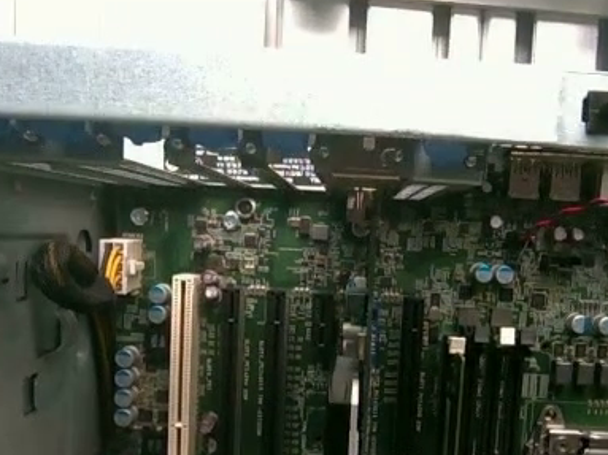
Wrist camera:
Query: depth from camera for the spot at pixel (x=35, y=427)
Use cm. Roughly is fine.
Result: roughly 24 cm
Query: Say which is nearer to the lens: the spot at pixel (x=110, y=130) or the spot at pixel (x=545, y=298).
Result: the spot at pixel (x=110, y=130)
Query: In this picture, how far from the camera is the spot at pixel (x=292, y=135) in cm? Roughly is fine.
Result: roughly 17 cm
